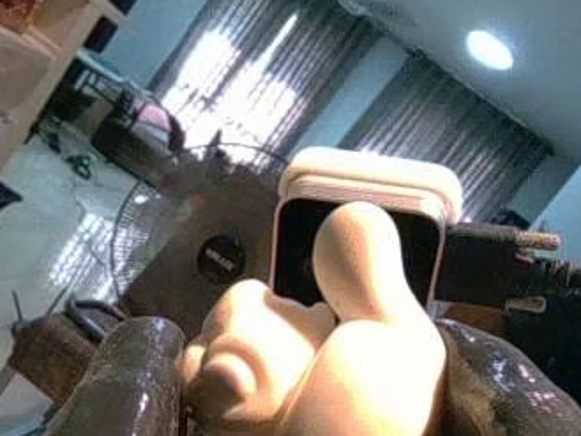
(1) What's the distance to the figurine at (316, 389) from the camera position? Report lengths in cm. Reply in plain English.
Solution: From where the picture was taken, the figurine at (316, 389) is about 8.4 centimeters away.
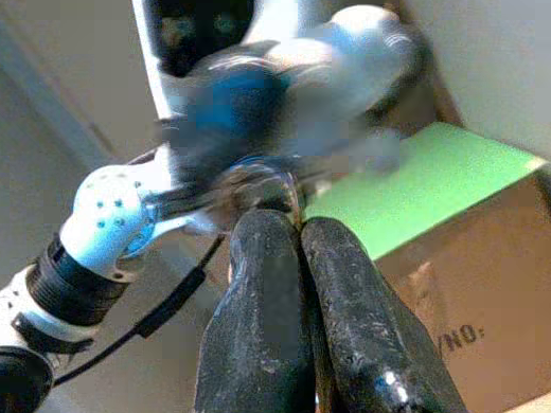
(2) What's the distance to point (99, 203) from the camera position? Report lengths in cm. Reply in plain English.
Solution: From where the picture was taken, point (99, 203) is about 24.2 centimeters away.
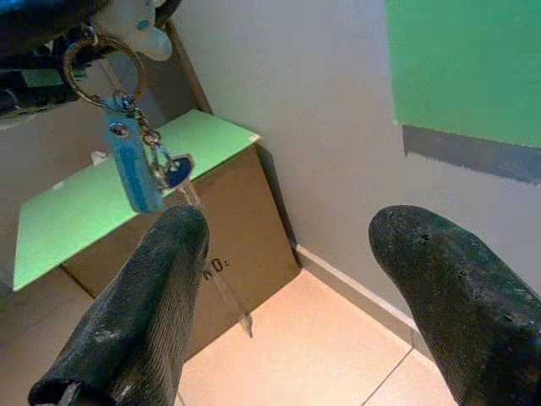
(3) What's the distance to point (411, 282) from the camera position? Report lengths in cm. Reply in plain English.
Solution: From where the picture was taken, point (411, 282) is about 8.6 centimeters away.
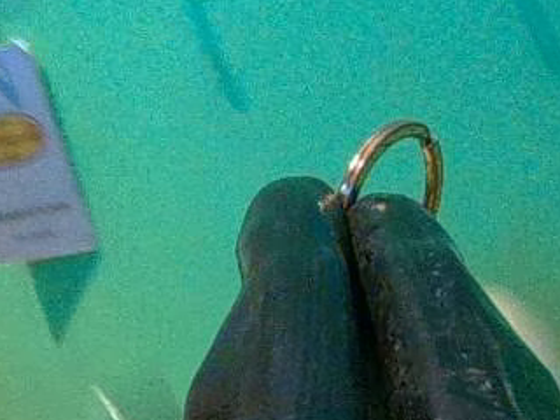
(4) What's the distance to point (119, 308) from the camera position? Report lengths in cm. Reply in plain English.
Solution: From where the picture was taken, point (119, 308) is about 23.9 centimeters away.
